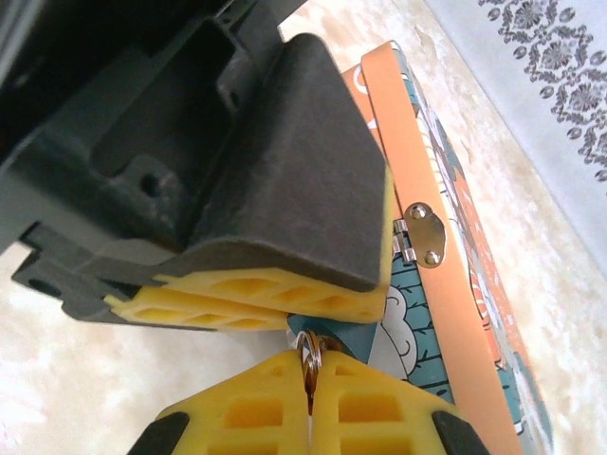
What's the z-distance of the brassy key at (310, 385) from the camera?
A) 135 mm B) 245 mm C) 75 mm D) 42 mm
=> C) 75 mm
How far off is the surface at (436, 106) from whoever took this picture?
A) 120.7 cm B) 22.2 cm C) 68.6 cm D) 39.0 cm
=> D) 39.0 cm
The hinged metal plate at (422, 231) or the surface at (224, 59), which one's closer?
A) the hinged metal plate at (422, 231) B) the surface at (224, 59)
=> B) the surface at (224, 59)
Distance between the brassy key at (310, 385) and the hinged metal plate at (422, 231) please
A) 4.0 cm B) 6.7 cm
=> B) 6.7 cm
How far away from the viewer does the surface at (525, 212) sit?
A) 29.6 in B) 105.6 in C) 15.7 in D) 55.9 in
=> C) 15.7 in
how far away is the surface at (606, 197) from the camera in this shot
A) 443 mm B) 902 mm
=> A) 443 mm
